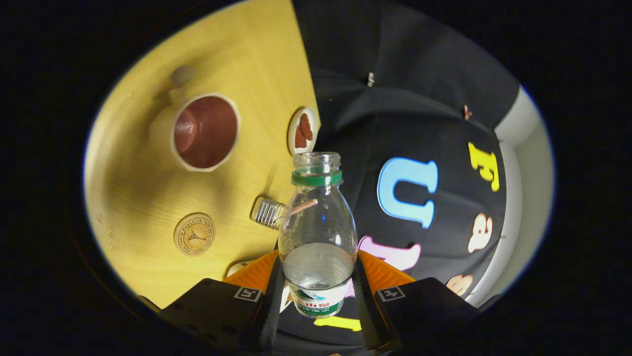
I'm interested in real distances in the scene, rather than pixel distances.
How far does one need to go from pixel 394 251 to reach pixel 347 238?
581 mm

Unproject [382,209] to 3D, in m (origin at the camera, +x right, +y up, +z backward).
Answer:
(0.249, -0.114, -0.607)

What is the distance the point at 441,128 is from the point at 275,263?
106.5cm

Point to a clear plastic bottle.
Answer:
(317, 232)

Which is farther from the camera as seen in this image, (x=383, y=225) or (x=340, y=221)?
(x=383, y=225)

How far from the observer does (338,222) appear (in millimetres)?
98

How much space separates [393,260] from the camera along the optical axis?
1.729 ft

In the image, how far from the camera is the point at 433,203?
0.58 meters

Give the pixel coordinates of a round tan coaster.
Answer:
(194,234)

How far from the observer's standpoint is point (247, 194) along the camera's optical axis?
37.6 cm

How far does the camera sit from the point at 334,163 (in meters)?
0.10

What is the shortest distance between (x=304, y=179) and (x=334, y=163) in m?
0.02

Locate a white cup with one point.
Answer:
(204, 131)

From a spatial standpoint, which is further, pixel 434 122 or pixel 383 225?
pixel 434 122

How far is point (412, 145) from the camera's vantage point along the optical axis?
0.69 m

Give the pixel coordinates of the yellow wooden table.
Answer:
(138,198)

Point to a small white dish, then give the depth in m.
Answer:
(303,130), 0.589 m

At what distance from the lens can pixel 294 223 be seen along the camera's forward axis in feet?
0.33

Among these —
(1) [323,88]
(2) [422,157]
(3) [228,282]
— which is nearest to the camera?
(3) [228,282]

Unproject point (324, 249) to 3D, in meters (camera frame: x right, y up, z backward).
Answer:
(0.003, -0.047, -0.094)

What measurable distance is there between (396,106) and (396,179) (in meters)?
0.53

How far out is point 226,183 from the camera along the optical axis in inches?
11.72
